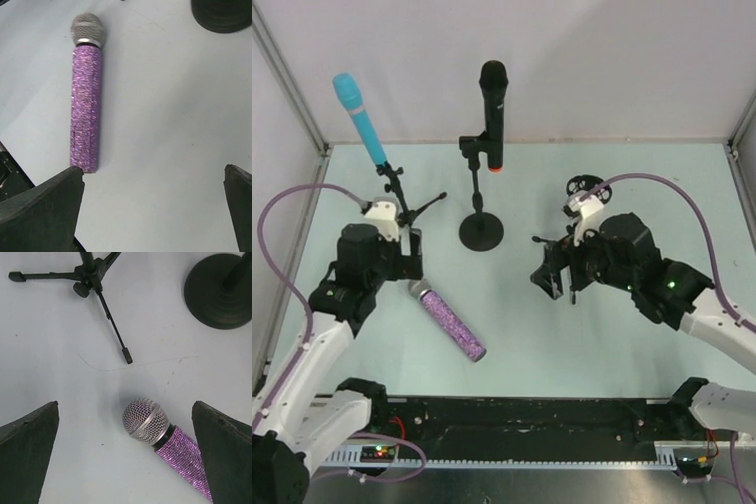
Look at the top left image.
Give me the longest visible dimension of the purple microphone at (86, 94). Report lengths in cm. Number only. 23.1
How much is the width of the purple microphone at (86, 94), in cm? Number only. 4.1
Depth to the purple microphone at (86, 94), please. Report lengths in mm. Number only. 381
